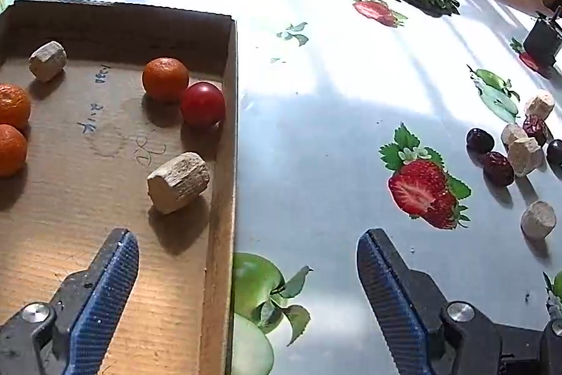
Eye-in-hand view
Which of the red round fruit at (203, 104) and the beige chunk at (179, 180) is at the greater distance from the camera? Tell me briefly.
The red round fruit is the more distant one.
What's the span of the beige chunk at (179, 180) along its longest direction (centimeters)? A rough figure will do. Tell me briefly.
Roughly 4 centimeters.
